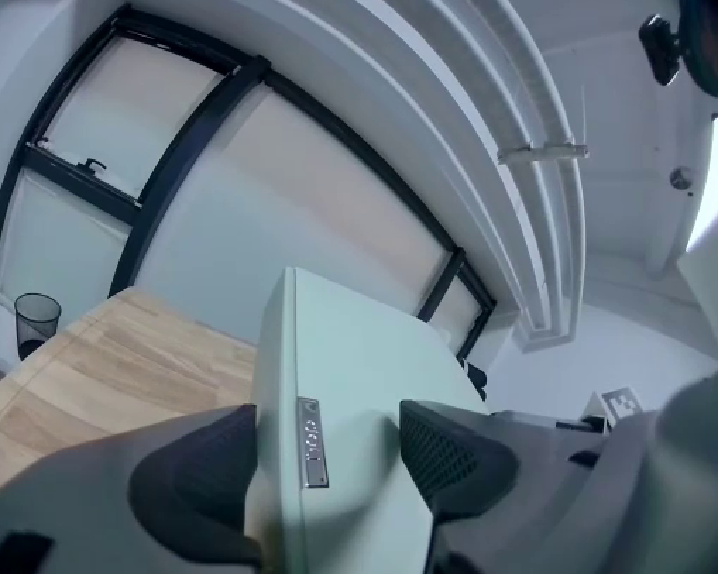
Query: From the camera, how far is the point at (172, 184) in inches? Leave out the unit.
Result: 23.1
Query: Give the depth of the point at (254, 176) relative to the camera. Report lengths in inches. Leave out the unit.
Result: 31.5
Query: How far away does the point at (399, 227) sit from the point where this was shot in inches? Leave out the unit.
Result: 48.3
